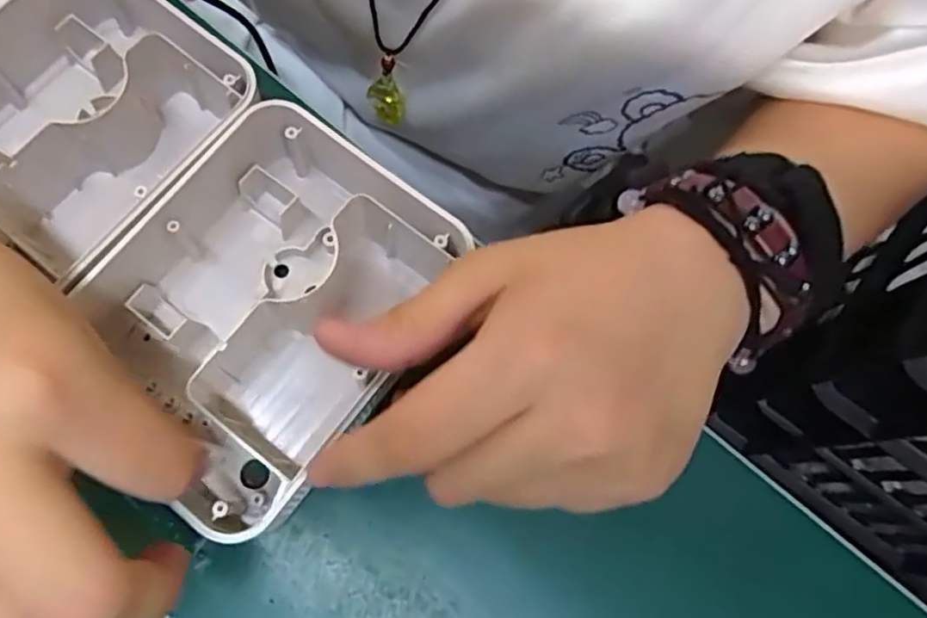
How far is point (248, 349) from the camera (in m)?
0.223
